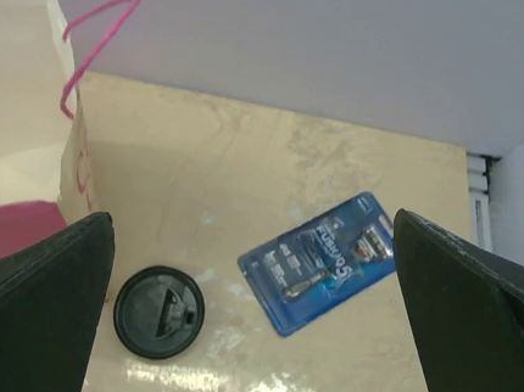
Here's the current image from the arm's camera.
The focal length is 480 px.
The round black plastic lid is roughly 9.1 cm across.
